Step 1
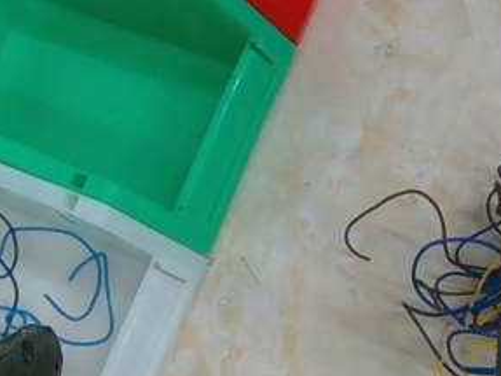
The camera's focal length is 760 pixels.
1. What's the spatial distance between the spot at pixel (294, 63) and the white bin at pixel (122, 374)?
7.7 inches.
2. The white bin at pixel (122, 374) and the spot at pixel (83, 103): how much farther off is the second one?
3.3 inches.
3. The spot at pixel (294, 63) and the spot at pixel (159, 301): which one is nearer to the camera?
The spot at pixel (159, 301).
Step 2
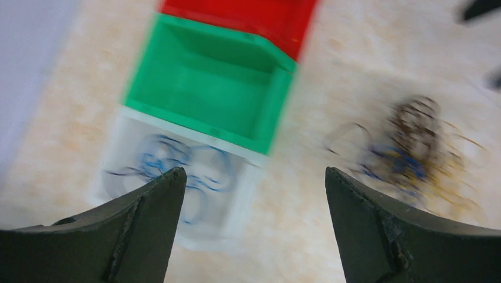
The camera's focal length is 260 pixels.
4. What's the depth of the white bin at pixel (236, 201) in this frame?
11.7 inches.
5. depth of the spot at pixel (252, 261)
12.9 inches.
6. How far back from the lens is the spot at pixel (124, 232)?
3.2 inches.
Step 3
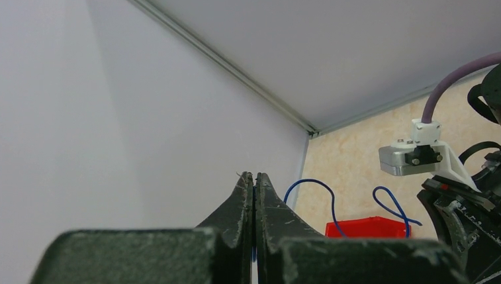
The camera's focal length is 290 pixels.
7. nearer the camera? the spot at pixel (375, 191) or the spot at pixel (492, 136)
The spot at pixel (492, 136).
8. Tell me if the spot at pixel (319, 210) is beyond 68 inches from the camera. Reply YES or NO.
NO.
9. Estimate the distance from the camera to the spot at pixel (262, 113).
40.0 inches.
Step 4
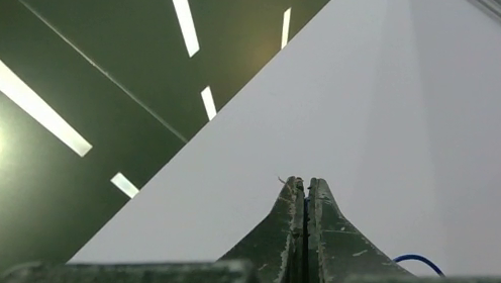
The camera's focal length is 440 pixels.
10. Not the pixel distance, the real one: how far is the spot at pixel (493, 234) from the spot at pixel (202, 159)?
21.7 inches.
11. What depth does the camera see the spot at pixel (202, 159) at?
31.9 inches.
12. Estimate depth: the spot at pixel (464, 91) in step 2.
12.2 inches.
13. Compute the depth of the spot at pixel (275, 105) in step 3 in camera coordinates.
41.1 inches.
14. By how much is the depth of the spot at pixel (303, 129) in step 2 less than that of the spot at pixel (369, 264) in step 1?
2.4 inches.
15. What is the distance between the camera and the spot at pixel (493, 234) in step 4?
29.8 inches.
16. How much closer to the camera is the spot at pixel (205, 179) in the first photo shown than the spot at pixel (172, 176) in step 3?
15.1 inches.
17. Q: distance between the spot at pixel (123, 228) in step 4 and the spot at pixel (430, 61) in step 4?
26.4 inches.
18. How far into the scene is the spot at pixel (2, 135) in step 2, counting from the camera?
16.5 inches.
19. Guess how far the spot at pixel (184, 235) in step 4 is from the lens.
30.4 inches.
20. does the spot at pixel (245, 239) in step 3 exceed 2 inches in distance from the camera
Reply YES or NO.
YES.
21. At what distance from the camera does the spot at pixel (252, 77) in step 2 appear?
14.0 inches.
